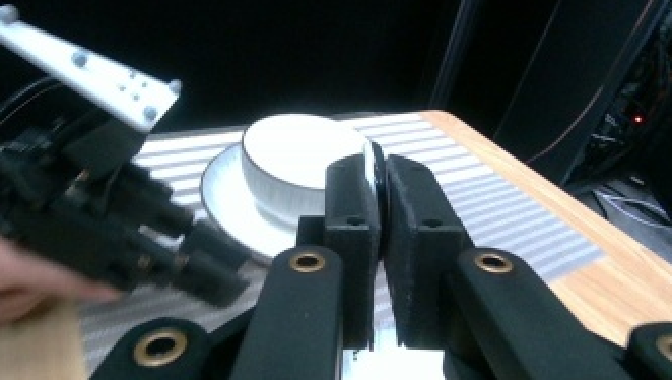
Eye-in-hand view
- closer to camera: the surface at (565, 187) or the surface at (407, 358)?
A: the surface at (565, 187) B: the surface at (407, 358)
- B
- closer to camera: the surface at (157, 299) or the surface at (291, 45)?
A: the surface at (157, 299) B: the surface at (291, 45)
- A
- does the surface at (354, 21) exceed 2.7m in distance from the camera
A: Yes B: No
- B
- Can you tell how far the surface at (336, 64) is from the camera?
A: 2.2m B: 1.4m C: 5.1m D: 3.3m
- B
